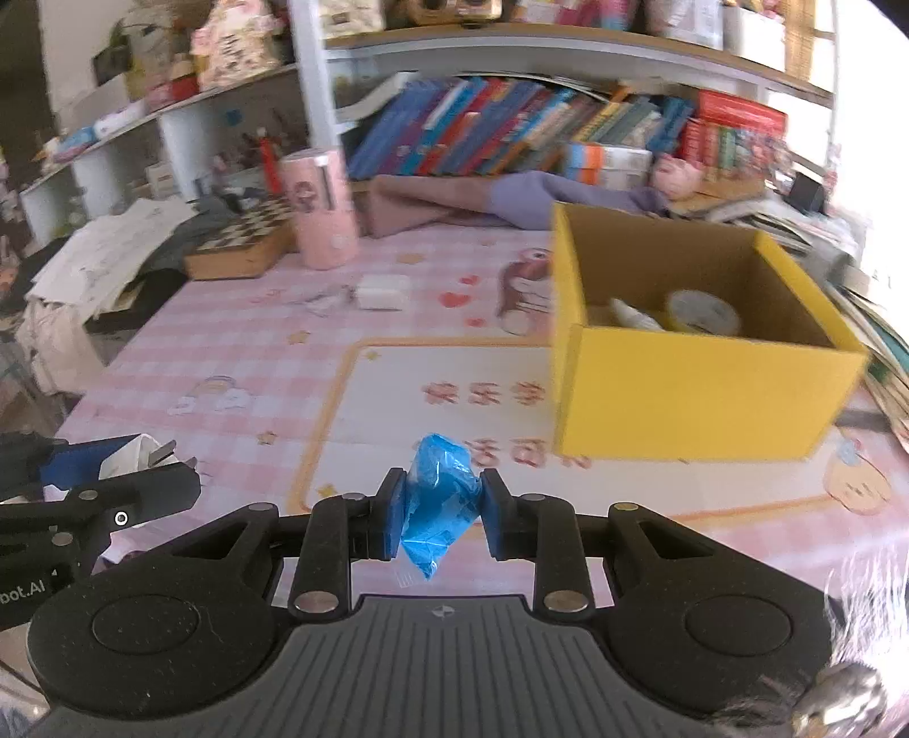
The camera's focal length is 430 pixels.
Q1. If the white tube is struck on the side facing away from the white block near (380, 292), which way does it get knocked from the camera's view, left or right?
A) right B) left
A1. B

Q2. When rendering a z-buffer whose values increase with distance from the camera, which has the smaller value, the white block near (380, 292) or the blue wrapper?
A) the white block B) the blue wrapper
A2. B

Q3. If someone denied that the white block near (380, 292) is nearer the camera than the blue wrapper, would they be right or wrong?
A) wrong B) right
A3. B

Q4. When handing tools across in bottom-to-top image order, which of the charger or the white block near (380, 292) passes over first?
A) the charger B) the white block
A4. A

Q5. In a mirror-image copy of the picture, is the white block near (380, 292) farther left than the tape roll?
A) no B) yes
A5. A

Q6. If the true camera distance of the white tube were mistakenly recorded as the distance of the charger, would the recorded value for the charger be too low or too high?
A) too high B) too low
A6. A

